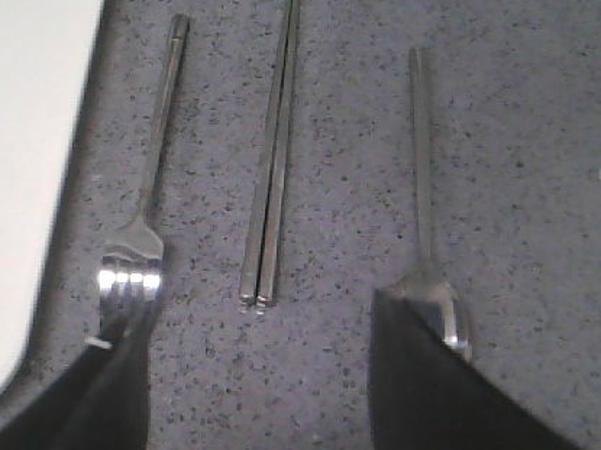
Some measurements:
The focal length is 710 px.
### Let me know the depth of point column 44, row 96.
Approximately 333 millimetres

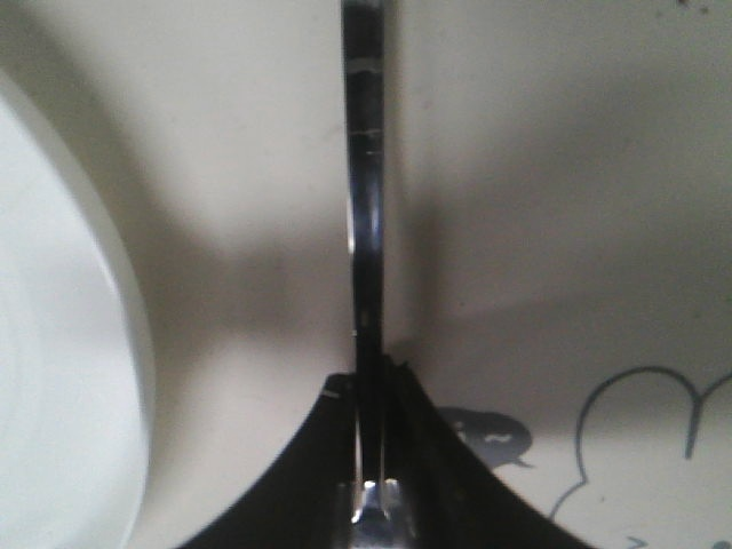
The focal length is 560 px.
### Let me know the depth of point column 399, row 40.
Approximately 106 millimetres

